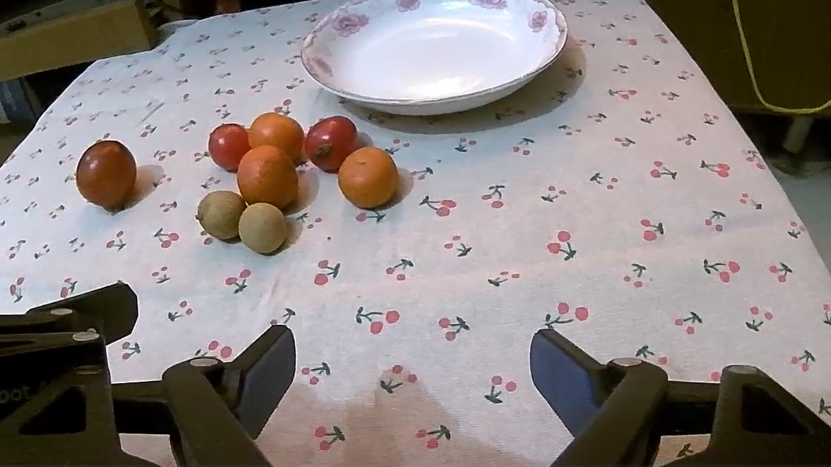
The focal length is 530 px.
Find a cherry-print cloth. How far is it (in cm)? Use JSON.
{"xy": [606, 207], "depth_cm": 25.6}
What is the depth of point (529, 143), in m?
0.298
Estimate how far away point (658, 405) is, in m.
0.076
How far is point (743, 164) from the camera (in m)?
0.263
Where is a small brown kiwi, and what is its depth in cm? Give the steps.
Pixel: (262, 226)
Edges: (248, 246), (278, 208)
Apparent size = √((278 - 248)² + (246 - 208)²) = 48 px
Physical size ≈ 2.5 cm
Distance from the camera = focal length × physical size / apparent size = 530 × 2.5 / 48 = 27.6 cm
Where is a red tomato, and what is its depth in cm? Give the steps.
Pixel: (330, 140)
Edges: (313, 162), (348, 119)
Apparent size = √((348 - 313)² + (162 - 119)²) = 55 px
Physical size ≈ 3.3 cm
Distance from the camera = focal length × physical size / apparent size = 530 × 3.3 / 55 = 31.8 cm
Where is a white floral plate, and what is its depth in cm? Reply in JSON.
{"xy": [436, 47], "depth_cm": 38.4}
